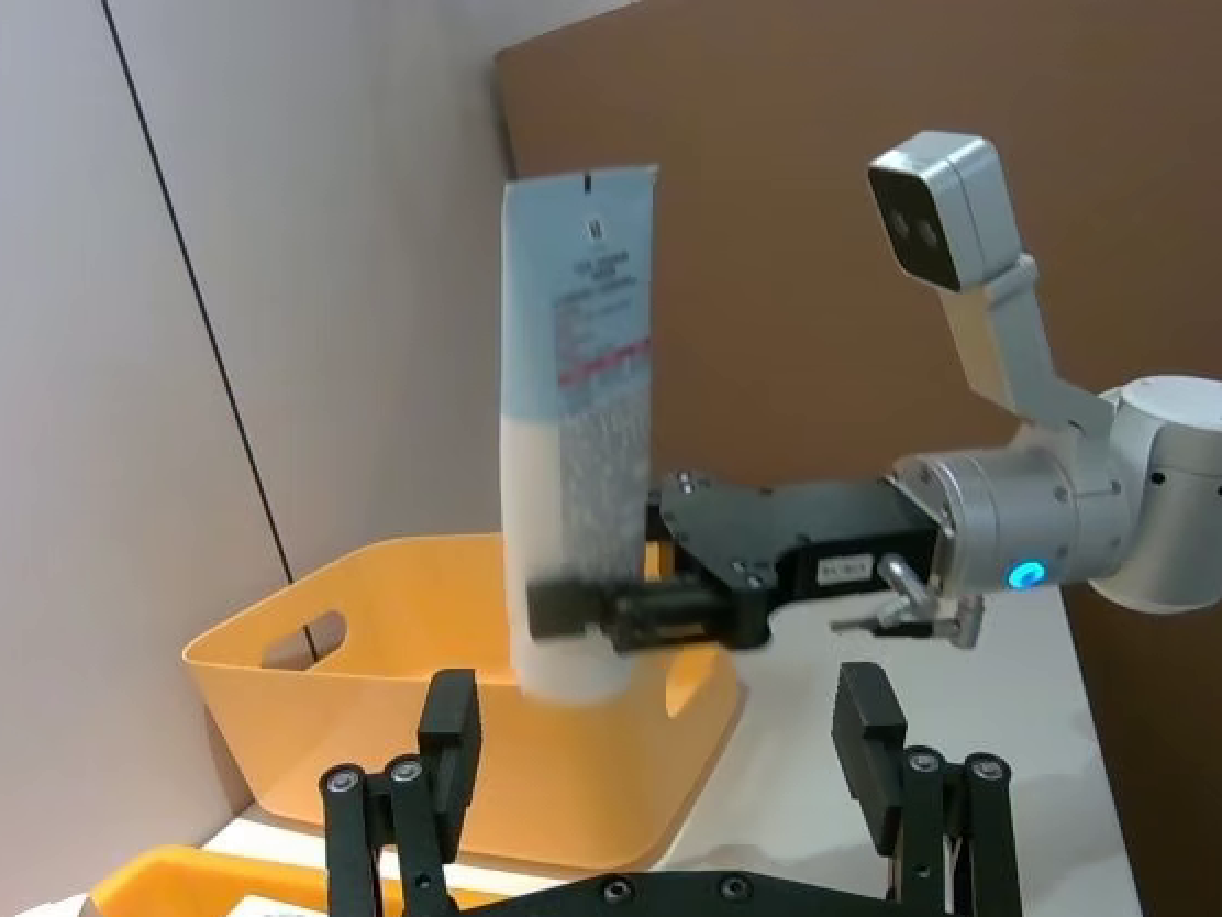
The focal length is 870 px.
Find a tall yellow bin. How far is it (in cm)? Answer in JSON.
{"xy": [583, 786], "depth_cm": 40.9}
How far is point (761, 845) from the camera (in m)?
0.439
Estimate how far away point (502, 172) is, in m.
0.908
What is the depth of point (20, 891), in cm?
42.7
